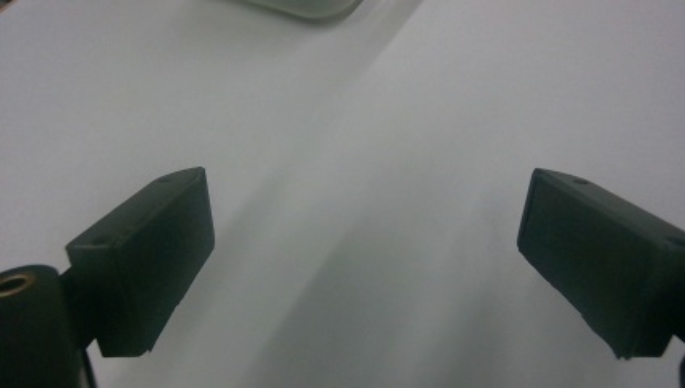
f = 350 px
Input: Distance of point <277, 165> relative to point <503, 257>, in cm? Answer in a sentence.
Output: Taking depth into account, point <503, 257> and point <277, 165> are 9.5 cm apart.
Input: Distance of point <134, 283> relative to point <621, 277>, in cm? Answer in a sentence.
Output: Taking depth into account, point <621, 277> and point <134, 283> are 9.1 cm apart.
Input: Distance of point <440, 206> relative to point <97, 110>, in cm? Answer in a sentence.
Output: Taking depth into account, point <97, 110> and point <440, 206> are 19.3 cm apart.
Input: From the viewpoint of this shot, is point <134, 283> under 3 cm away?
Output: no
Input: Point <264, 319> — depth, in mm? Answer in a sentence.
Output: Seen from the camera, point <264, 319> lies at a depth of 121 mm.
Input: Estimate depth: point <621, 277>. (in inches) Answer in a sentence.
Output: Relative to the camera, point <621, 277> sits at a depth of 2.6 in.
